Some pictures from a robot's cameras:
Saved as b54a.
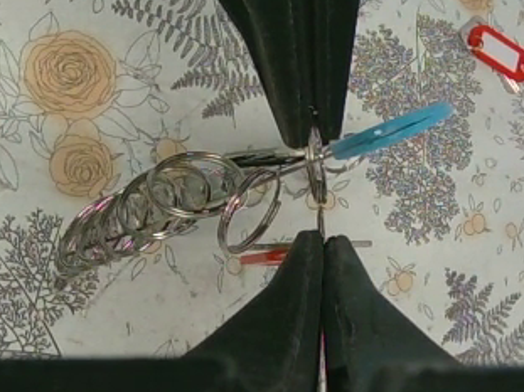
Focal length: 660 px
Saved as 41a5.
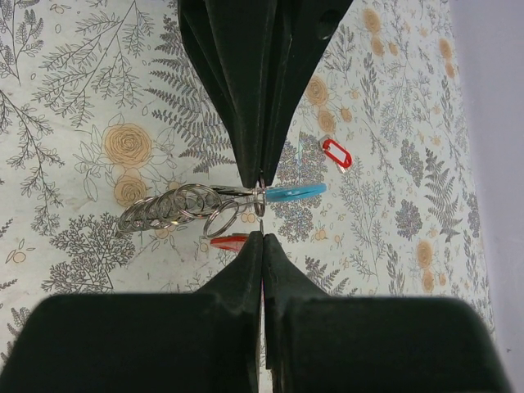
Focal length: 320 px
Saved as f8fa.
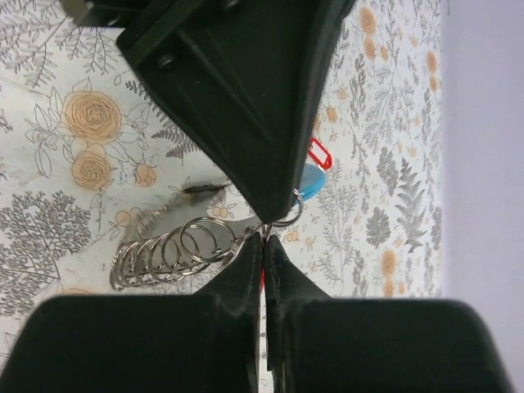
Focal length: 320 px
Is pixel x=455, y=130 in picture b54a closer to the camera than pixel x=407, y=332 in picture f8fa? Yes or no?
No.
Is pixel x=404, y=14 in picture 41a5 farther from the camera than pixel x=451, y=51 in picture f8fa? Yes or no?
No.
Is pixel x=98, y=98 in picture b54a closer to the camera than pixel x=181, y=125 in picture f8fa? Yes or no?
No.
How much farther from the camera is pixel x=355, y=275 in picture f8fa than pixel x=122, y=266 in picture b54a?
0.136 meters.
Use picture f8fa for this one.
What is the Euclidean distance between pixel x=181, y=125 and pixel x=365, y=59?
0.421 meters.
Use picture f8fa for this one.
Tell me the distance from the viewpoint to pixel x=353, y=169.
0.432 meters.
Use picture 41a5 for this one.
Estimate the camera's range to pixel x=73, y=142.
0.253 meters.
